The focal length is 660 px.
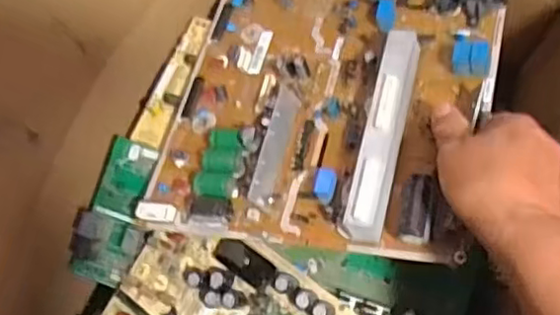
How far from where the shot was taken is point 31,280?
541 mm

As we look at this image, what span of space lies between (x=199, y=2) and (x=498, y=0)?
0.276 meters

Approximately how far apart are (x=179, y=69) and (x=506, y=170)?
31.2cm

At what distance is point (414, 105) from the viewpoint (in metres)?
0.461

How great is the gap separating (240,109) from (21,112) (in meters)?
0.154

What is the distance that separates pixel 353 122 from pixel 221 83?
0.121m

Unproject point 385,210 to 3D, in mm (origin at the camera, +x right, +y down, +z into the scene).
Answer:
(68, 34, 419)

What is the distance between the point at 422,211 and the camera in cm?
40.3

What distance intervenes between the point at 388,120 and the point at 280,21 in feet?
0.534

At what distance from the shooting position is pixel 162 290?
494 mm

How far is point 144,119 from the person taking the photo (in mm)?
558

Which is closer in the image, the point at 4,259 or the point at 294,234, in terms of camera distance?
the point at 294,234

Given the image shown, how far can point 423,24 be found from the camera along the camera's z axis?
499 millimetres

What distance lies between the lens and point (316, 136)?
479 mm

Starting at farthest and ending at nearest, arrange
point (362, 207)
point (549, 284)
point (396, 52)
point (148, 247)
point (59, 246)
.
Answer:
point (59, 246), point (148, 247), point (396, 52), point (362, 207), point (549, 284)

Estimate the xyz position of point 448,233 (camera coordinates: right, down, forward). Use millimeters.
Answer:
(104, 47, 399)

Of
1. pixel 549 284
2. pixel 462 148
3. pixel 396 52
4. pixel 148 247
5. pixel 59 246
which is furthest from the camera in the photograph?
pixel 59 246

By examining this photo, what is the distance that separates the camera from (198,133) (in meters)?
0.515

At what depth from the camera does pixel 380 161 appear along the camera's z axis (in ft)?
1.377

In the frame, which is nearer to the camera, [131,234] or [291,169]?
[291,169]

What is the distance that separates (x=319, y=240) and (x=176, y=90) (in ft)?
0.648

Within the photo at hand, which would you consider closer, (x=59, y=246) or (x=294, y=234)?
(x=294, y=234)

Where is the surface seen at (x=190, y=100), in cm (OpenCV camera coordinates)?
(-7.1, -4.5, 53.7)
